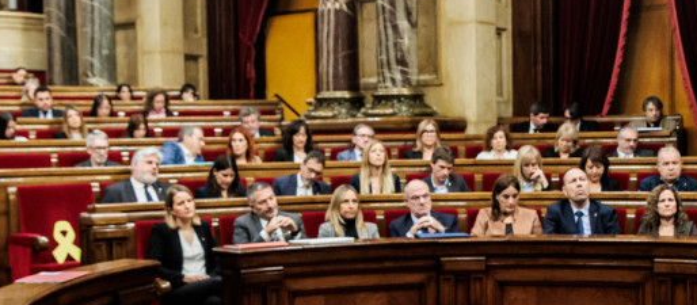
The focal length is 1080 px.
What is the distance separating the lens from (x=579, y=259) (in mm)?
4716

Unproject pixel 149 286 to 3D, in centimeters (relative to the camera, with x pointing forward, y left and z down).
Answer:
(416, 76, 52)

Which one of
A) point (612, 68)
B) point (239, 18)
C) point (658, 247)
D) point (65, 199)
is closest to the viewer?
point (658, 247)

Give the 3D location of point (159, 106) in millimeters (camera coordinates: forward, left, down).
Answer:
(9499, 1645, -397)

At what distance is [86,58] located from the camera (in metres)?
12.0

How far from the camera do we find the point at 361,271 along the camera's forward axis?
15.7ft

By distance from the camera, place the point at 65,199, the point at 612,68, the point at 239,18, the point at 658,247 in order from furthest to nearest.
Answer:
the point at 239,18 → the point at 612,68 → the point at 65,199 → the point at 658,247

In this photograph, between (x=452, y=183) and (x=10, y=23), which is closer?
(x=452, y=183)

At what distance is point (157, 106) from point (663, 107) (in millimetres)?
4503

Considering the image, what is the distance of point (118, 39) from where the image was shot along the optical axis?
1327cm

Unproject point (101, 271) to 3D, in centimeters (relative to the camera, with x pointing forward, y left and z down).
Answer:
(390, 89, 43)

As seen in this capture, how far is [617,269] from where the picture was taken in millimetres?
4651

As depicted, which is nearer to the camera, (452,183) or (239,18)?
(452,183)

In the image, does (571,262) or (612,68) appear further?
(612,68)

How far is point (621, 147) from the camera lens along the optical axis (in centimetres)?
735

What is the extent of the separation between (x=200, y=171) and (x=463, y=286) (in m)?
2.28

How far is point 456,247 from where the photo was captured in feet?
15.9

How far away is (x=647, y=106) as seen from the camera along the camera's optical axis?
854cm

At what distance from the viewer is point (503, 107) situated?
33.0ft

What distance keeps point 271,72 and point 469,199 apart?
7.59m

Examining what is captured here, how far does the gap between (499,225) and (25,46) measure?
33.2 feet

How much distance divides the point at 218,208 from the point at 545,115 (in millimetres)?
4315

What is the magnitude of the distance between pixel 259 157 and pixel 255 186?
305 centimetres
